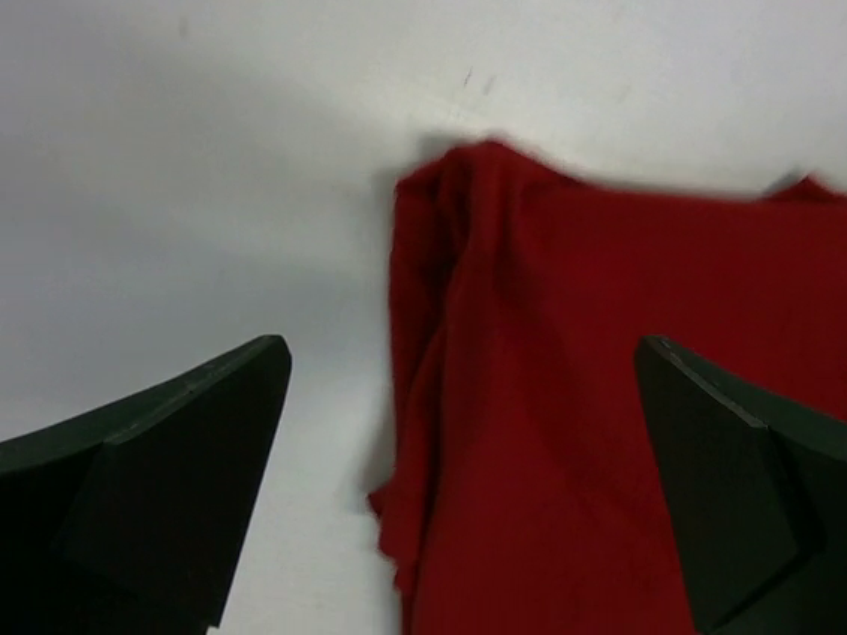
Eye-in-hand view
* **end effector lateral offset to the red cloth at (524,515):** 0.02 m right
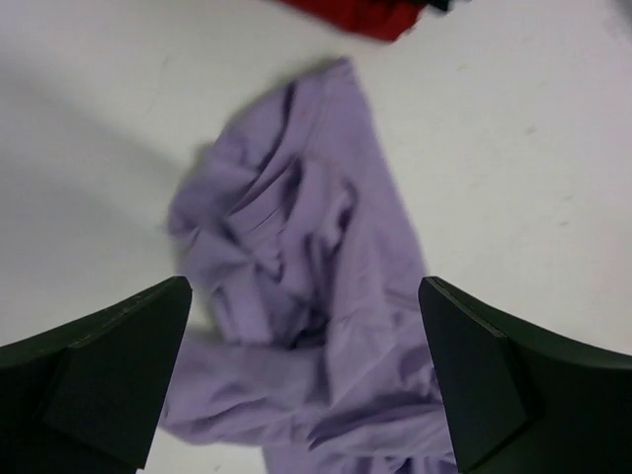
* **end effector lateral offset to the red cloth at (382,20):** 0.05 m right
